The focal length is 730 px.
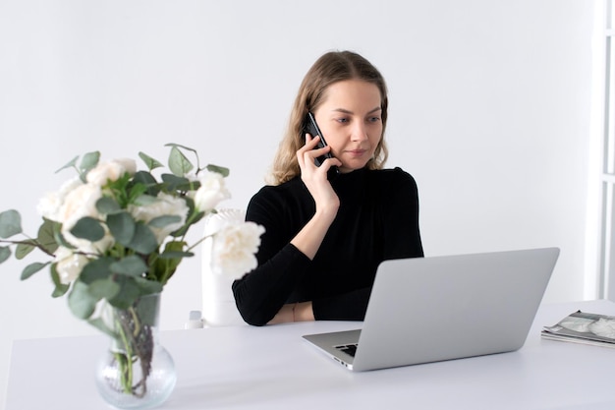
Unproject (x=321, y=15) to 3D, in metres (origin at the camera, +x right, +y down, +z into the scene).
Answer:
(0.06, -0.84, 3.25)

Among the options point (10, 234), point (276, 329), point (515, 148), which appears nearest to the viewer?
point (10, 234)

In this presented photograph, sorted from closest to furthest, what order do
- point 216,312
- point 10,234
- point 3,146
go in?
1. point 10,234
2. point 216,312
3. point 3,146

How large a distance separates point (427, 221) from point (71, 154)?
5.44 ft

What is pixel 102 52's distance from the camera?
3.00 m

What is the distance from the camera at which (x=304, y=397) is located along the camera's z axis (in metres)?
1.30

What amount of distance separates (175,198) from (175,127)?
199 centimetres

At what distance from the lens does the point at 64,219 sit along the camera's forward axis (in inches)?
43.6

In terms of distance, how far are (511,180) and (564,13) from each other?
2.85 ft

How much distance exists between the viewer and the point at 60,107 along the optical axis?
2984mm

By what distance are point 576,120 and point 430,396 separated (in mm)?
2786

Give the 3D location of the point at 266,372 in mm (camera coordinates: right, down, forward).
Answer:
(-80, 330, 1445)

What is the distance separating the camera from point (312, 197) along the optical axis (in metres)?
2.24

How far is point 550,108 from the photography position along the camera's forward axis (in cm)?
368

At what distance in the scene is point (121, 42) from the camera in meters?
3.02

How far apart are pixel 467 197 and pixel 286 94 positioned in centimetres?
104

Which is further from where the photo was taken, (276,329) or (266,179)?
(266,179)

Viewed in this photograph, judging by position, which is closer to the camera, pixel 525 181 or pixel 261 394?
pixel 261 394

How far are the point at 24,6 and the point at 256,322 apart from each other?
1.82m

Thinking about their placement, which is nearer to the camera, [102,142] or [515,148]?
[102,142]

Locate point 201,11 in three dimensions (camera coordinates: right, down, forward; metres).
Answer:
(-0.45, -0.82, 3.09)

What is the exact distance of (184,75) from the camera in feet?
10.2

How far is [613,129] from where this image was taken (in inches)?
143
